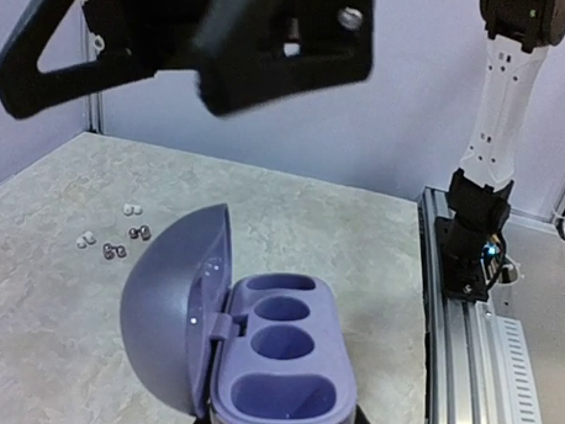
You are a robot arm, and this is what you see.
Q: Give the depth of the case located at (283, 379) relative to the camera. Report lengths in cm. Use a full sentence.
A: The distance from the camera to the case located at (283, 379) is 7cm.
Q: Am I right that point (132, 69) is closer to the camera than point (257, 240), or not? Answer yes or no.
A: Yes
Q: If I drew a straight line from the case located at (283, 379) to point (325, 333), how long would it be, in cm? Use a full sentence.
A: The segment joining the case located at (283, 379) and point (325, 333) has a length of 2cm.
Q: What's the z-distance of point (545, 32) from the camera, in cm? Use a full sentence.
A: Measured from the camera, point (545, 32) is 35cm away.
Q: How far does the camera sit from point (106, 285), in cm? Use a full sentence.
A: The depth at point (106, 285) is 47cm.
